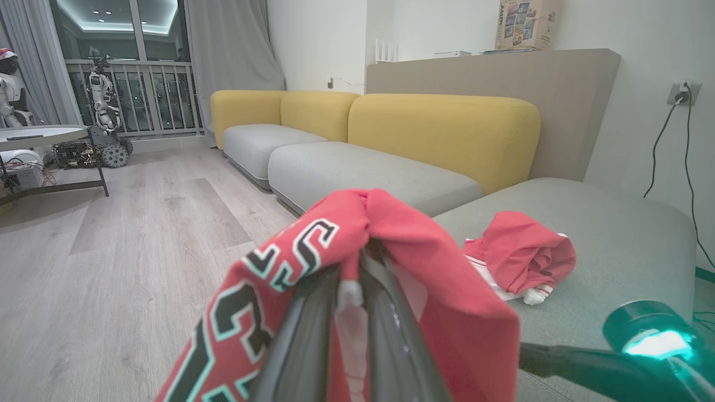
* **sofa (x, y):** (441,133)
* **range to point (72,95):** 2.48 m.
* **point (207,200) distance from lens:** 1.75 m.
